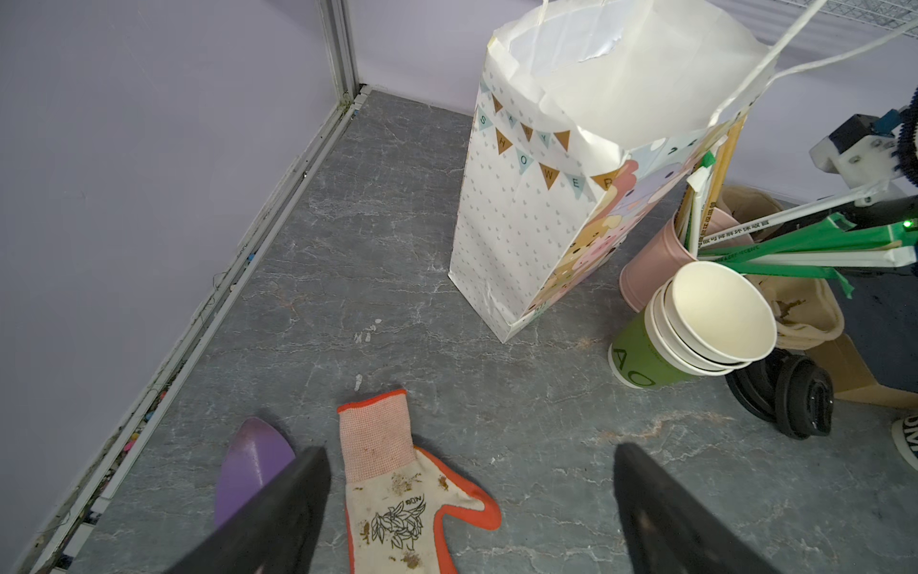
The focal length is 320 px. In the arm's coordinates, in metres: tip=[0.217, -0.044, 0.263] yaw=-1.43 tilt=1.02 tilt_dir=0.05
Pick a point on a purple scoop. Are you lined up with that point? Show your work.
Purple scoop: pixel (259, 453)
Going straight down, the gripper lands at: (426, 483)
Error right in the image: about -0.155 m
Error up in the image: about 0.022 m
Image right, in the arm's axes = (cos(yaw), sin(yaw)) = (cos(-1.43), sin(-1.43)) = (0.140, -0.990)
Image up, in the arm's axes = (-sin(yaw), cos(yaw)) = (0.990, 0.140)
Move = error right * image right + error up * image up = -0.155 * (0.140, -0.990) + 0.022 * (0.990, 0.140) = (0.000, 0.157) m
New position = tip + move = (0.217, -0.044) + (0.000, 0.157) = (0.217, 0.113) m
Distance to move = sqrt(0.000^2 + 0.157^2) = 0.157 m
Lined up (within 0.02 m)? 0.157 >= 0.02, so no
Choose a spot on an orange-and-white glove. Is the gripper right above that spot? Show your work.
Orange-and-white glove: pixel (403, 489)
Going straight down, the gripper lands at: (426, 483)
Error right in the image: about -0.021 m
Error up in the image: about -0.004 m
Image right, in the arm's axes = (cos(yaw), sin(yaw)) = (cos(-1.43), sin(-1.43)) = (0.140, -0.990)
Image up, in the arm's axes = (-sin(yaw), cos(yaw)) = (0.990, 0.140)
Move = error right * image right + error up * image up = -0.021 * (0.140, -0.990) + (-0.004) * (0.990, 0.140) = (-0.007, 0.020) m
New position = tip + move = (0.217, -0.044) + (-0.007, 0.020) = (0.210, -0.024) m
Distance to move = sqrt((-0.007)^2 + 0.020^2) = 0.021 m
Lined up (within 0.02 m)? 0.021 >= 0.02, so no
